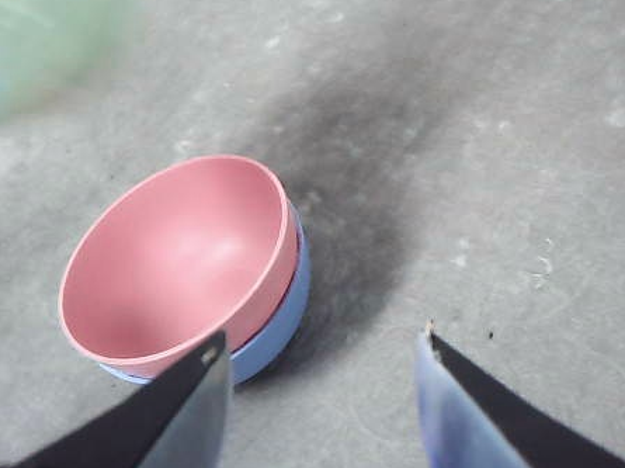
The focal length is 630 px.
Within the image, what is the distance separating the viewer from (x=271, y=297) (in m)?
0.339

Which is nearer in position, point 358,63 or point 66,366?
point 66,366

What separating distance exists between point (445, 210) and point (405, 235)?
0.111 feet

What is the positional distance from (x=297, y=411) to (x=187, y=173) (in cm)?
17.1

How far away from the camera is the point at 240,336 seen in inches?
13.23

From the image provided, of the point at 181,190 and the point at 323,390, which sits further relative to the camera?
the point at 181,190

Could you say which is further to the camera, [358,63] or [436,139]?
[358,63]

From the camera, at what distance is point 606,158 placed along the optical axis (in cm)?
42.4

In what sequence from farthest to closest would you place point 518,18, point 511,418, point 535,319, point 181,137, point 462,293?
point 181,137
point 518,18
point 462,293
point 535,319
point 511,418

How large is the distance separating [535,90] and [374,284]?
0.197m

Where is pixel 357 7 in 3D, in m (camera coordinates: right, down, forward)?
(0.043, -0.214, 0.597)

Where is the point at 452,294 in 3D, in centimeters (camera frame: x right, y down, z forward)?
(9.0, 3.9, 40.5)

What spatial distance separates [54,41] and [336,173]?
26.1cm

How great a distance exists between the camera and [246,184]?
0.420 meters

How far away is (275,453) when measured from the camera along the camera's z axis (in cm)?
38.6

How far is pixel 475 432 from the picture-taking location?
0.315ft

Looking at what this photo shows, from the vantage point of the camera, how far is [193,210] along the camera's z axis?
0.444m

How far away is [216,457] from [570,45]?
1.541ft

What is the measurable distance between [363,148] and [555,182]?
5.79 inches

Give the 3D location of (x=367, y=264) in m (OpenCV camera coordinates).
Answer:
(0.038, 0.021, 0.437)

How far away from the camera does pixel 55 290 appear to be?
0.514m

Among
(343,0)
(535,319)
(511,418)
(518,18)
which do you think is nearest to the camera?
(511,418)

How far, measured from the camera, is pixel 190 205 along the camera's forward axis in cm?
44.2
